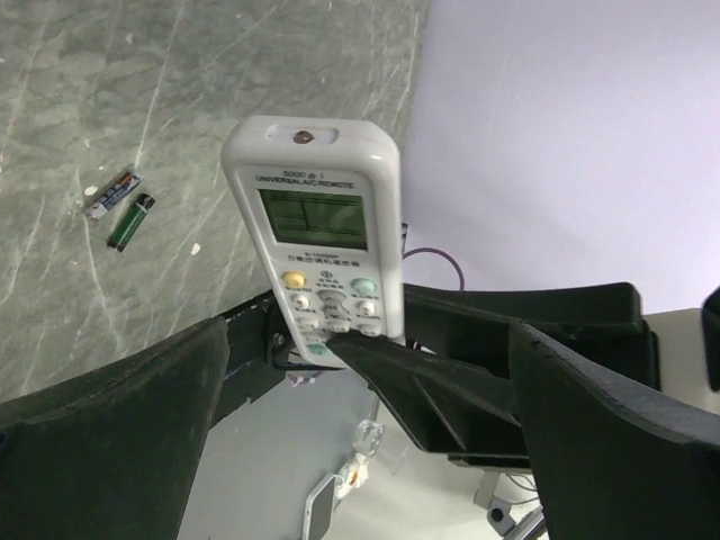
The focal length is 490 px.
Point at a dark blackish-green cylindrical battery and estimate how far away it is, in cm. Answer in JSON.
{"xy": [143, 203], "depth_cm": 32.8}
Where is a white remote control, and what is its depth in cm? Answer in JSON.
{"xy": [312, 168], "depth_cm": 12.4}
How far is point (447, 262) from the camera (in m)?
0.823
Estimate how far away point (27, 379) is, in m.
0.295
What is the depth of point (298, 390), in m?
0.648
